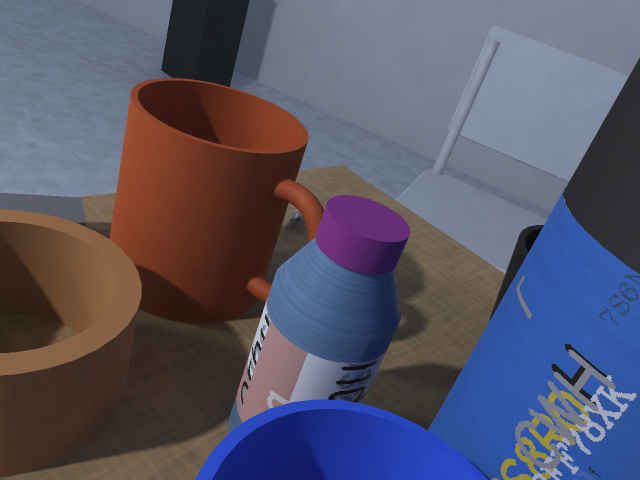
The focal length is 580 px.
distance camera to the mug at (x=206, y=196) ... 0.252 m
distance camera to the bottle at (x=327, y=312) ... 0.190 m
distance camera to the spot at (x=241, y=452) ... 0.128 m
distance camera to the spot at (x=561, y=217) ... 0.134 m
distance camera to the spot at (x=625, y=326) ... 0.113 m
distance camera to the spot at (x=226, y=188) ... 0.252 m
